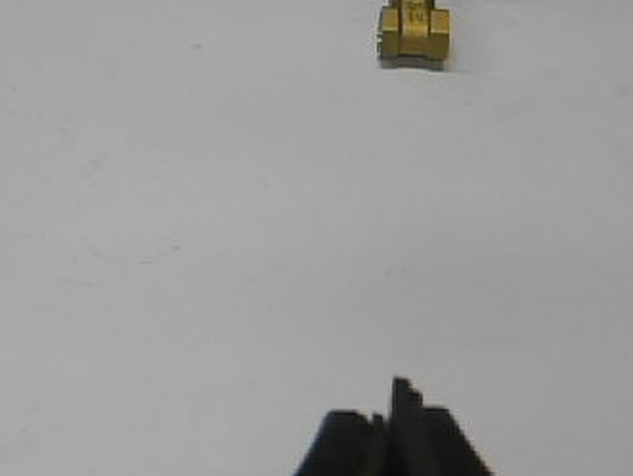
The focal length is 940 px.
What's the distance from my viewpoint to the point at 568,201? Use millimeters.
412 millimeters

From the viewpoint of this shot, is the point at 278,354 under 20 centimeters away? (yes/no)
No

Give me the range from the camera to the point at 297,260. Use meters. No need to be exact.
0.39 meters

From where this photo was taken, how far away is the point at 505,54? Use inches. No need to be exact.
19 inches

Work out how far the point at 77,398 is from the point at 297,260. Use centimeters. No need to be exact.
10 centimeters

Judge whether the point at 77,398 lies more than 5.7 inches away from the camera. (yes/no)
Yes

